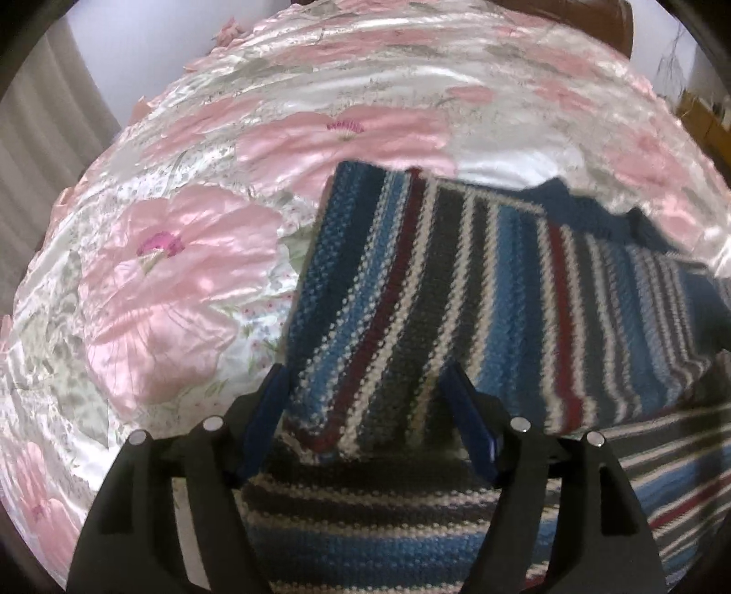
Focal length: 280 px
> Does the camera see the pink flowered satin bedspread at (174, 283) from a shorter distance than the point at (258, 450)? Format: JSON
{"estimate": false}
